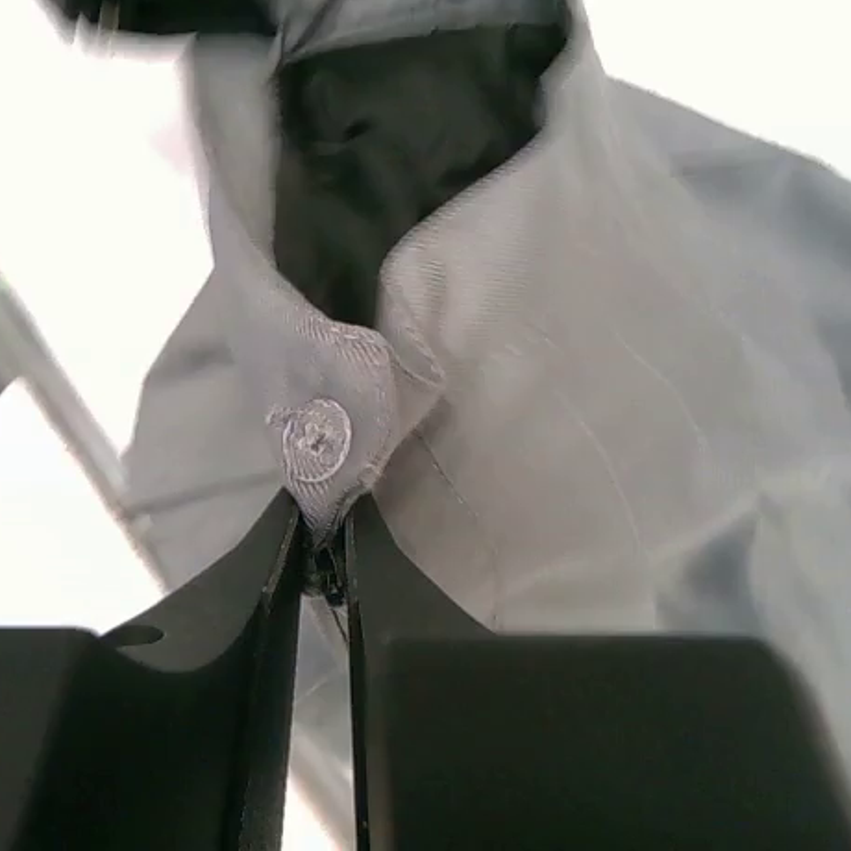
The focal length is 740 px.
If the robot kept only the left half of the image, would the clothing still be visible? no
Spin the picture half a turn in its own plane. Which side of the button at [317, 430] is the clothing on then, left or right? left
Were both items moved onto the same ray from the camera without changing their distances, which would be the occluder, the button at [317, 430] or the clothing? the button
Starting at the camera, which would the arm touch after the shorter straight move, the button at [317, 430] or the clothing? the button
